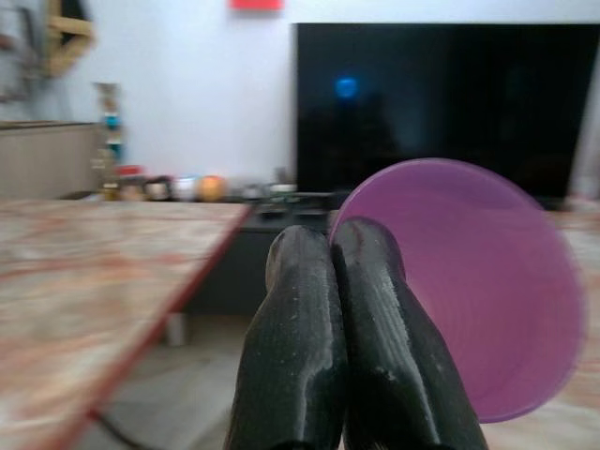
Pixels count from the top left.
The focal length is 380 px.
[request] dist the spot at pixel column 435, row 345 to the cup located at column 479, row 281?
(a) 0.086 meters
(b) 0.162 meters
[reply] a
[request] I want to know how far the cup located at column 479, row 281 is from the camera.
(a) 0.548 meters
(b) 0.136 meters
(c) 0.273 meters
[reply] b
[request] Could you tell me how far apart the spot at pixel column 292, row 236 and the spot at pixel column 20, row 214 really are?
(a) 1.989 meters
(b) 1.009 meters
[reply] b
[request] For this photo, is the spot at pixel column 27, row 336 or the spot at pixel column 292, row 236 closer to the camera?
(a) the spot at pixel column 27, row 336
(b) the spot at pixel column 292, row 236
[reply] b
